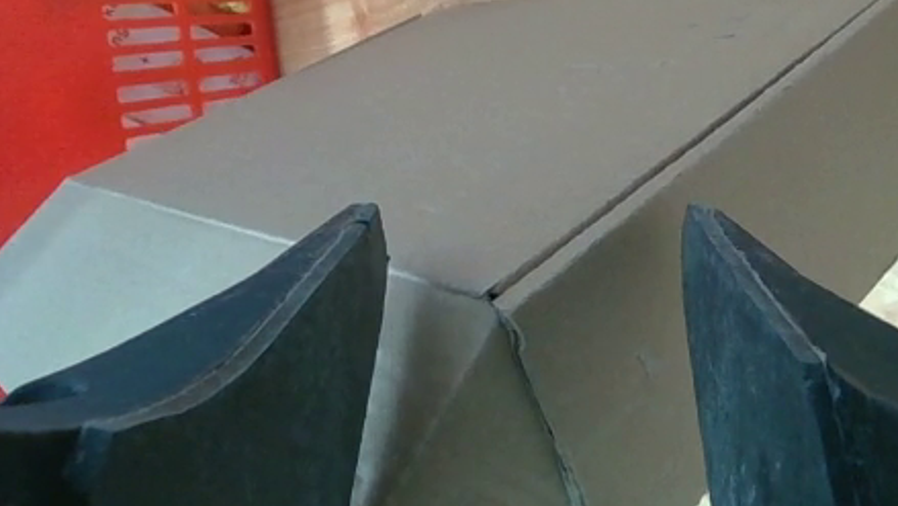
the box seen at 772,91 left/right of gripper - right
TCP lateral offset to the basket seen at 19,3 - left by 26.8 centimetres
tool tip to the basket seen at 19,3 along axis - 26.6 centimetres
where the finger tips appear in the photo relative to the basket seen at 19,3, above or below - below
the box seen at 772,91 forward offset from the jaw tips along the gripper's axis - 4.0 centimetres
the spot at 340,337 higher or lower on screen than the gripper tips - lower
